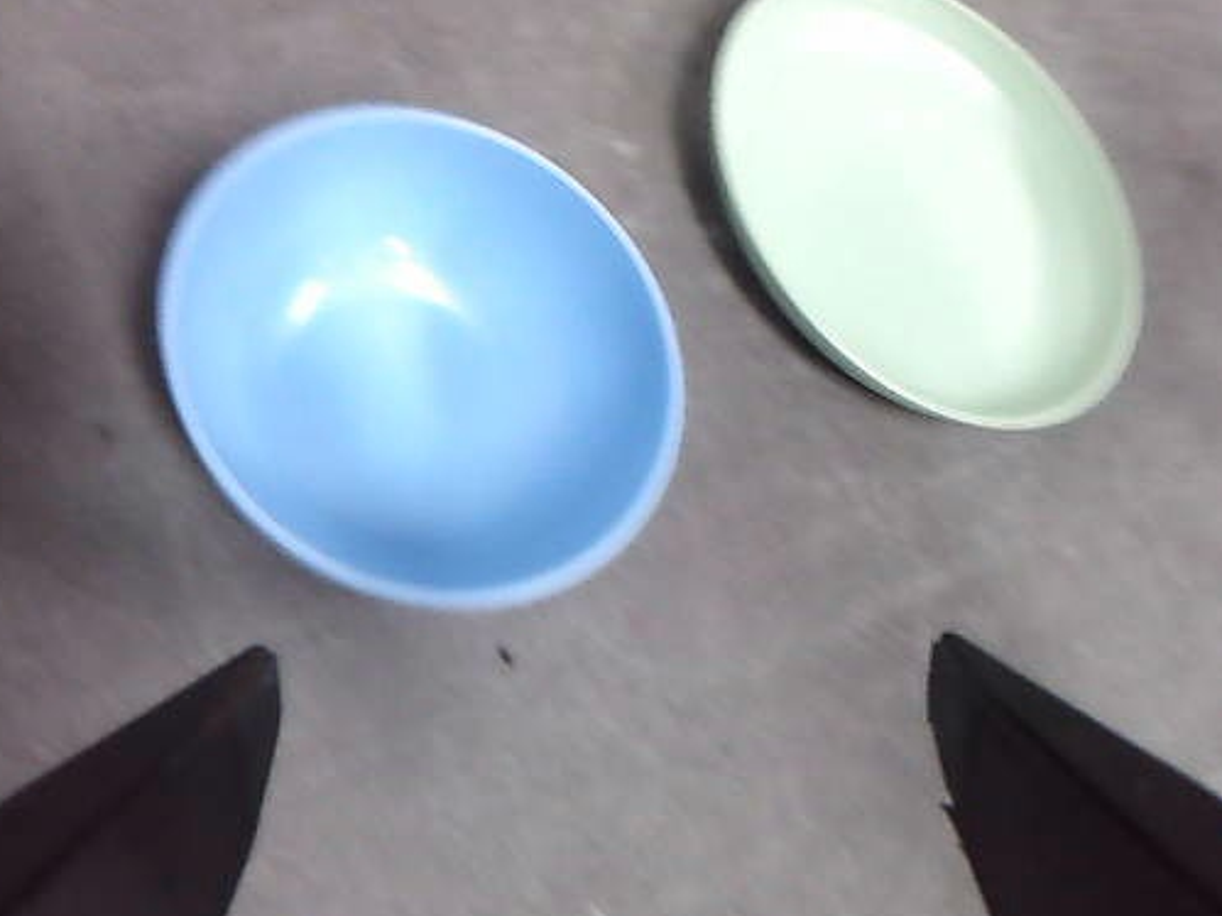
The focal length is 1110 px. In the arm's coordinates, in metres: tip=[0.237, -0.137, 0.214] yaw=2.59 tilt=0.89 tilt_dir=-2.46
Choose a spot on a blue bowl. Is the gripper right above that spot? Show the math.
Blue bowl: pixel (419, 341)
Where the gripper would land: (324, 847)
Gap right in the image ≈ 0.009 m
Gap up in the image ≈ 0.142 m
Image right, in the arm's axes = (cos(yaw), sin(yaw)) = (cos(2.59), sin(2.59)) = (-0.852, 0.524)
Image up, in the arm's axes = (-sin(yaw), cos(yaw)) = (-0.524, -0.852)
Move = gap right × image right + gap up × image up = 0.009 × (-0.852, 0.524) + 0.142 × (-0.524, -0.852) = (-0.082, -0.116) m
Goal = tip + move = (0.237, -0.137) + (-0.082, -0.116) = (0.155, -0.253) m
Distance to move = √((-0.082)² + (-0.116)²) = 0.142 m
Lined up (within 0.02 m)? 0.142 ≥ 0.02, so no
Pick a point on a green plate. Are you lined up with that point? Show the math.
Green plate: pixel (924, 197)
Where the gripper would land: (324, 847)
Gap right in the image ≈ 0.216 m
Gap up in the image ≈ 0.258 m
Image right, in the arm's axes = (cos(yaw), sin(yaw)) = (cos(2.59), sin(2.59)) = (-0.852, 0.524)
Image up, in the arm's axes = (-sin(yaw), cos(yaw)) = (-0.524, -0.852)
Move = gap right × image right + gap up × image up = 0.216 × (-0.852, 0.524) + 0.258 × (-0.524, -0.852) = (-0.319, -0.107) m
Goal = tip + move = (0.237, -0.137) + (-0.319, -0.107) = (-0.082, -0.244) m
Distance to move = √((-0.319)² + (-0.107)²) = 0.336 m
Lined up (within 0.02 m)? 0.336 ≥ 0.02, so no
